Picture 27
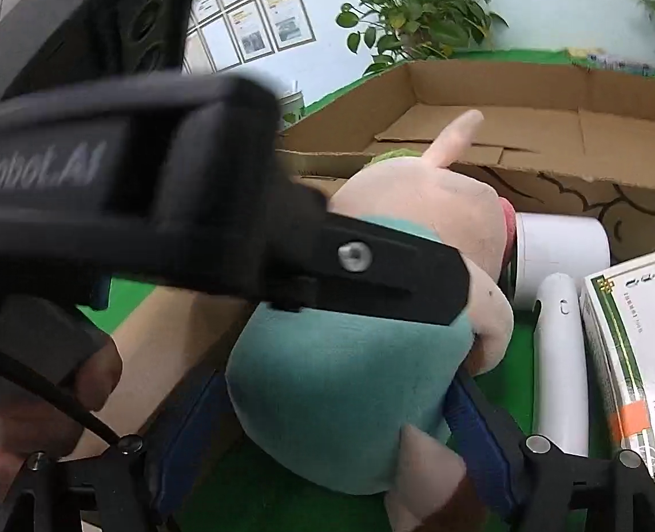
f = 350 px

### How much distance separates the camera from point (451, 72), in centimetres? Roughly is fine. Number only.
53

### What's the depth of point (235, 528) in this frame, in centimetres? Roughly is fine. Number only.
16

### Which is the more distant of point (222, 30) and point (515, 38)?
point (222, 30)

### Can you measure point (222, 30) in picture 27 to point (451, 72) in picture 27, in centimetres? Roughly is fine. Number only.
179

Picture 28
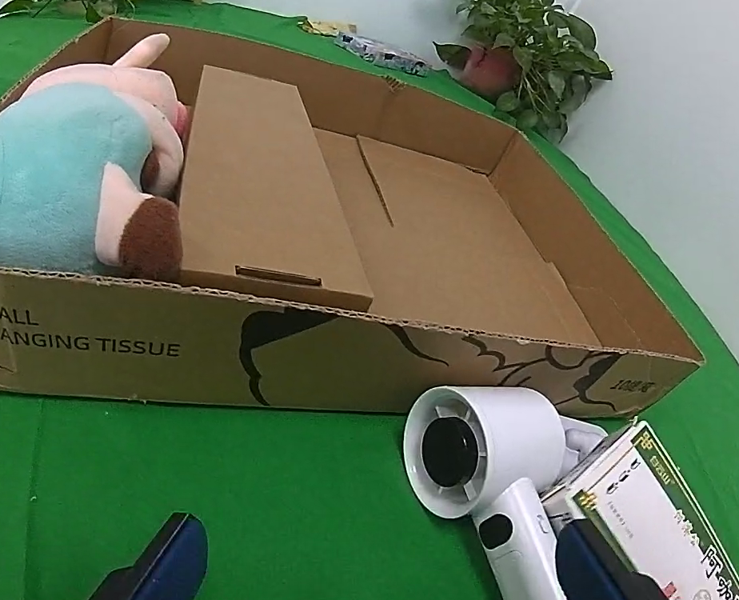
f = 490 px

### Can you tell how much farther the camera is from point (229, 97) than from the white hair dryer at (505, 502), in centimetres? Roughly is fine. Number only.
12

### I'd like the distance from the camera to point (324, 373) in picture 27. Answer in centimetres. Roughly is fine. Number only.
11

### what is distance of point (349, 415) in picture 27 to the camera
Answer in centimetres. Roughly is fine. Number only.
11

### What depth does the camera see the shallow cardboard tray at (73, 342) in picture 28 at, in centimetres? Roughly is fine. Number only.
15

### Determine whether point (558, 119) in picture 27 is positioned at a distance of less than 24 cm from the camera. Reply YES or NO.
NO

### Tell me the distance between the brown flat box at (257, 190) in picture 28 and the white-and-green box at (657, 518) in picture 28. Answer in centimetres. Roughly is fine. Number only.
23

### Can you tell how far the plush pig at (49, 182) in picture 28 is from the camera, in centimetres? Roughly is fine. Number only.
14

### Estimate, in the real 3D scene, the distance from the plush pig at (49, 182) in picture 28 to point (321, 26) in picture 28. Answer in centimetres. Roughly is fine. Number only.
104

